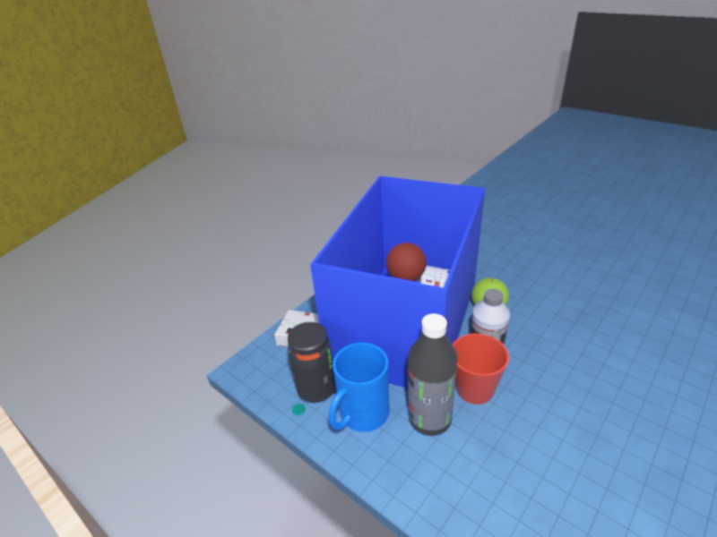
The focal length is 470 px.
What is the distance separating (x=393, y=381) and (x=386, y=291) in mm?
190

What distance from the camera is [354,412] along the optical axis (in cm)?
67.7

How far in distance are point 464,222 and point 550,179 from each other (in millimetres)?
569

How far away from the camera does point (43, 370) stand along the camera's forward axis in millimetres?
2052

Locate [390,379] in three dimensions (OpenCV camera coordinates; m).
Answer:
(0.052, 0.182, 0.766)

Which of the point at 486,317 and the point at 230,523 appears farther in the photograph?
the point at 230,523

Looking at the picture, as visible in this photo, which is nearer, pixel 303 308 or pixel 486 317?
pixel 486 317

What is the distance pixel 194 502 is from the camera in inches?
60.47

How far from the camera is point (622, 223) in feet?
3.65

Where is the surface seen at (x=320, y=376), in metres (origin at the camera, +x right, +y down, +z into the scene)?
(-0.058, 0.164, 0.712)

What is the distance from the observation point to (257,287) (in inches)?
95.66

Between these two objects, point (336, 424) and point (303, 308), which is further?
point (303, 308)

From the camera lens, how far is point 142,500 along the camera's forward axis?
1.55 meters

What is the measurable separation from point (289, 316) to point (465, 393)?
0.35 metres

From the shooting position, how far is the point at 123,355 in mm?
2096

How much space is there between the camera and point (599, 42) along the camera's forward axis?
1.59 m

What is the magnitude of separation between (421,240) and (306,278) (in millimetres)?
1576

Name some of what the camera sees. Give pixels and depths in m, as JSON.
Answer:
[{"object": "bottle", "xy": [491, 316], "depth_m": 0.747}, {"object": "mug", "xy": [360, 398], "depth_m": 0.656}, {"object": "ball", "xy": [406, 261], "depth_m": 0.732}, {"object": "cup", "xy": [479, 361], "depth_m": 0.756}]
